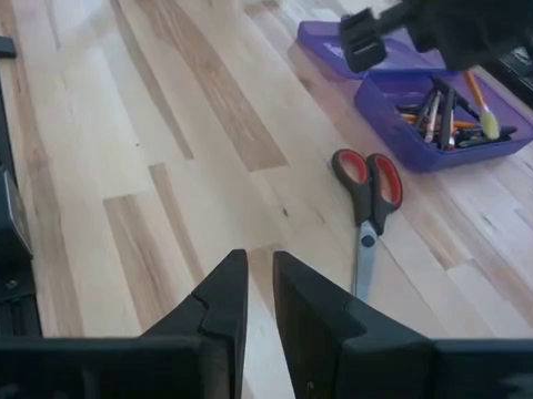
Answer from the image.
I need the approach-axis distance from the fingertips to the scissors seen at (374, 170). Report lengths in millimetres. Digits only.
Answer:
256
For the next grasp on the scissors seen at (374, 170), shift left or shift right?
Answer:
right
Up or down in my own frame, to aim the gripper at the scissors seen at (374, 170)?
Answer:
down
